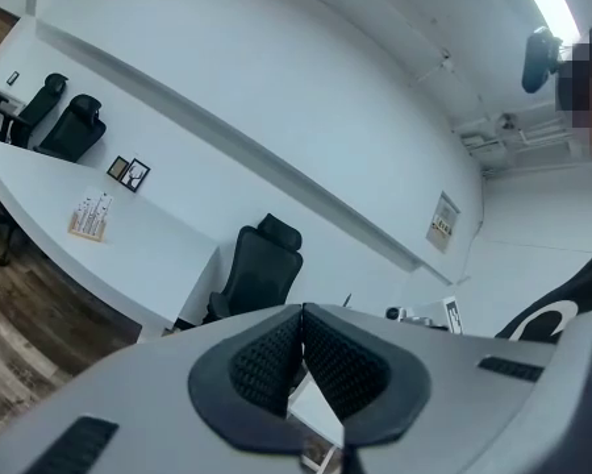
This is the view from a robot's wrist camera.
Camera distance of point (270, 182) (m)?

1.33

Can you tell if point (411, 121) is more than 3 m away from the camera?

no

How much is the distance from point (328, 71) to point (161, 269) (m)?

1.66

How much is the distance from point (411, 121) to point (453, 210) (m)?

1.03

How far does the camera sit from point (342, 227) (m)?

1.52

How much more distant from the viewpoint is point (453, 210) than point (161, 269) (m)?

1.19

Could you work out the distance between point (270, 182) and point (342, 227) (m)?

0.65

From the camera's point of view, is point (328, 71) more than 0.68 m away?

yes

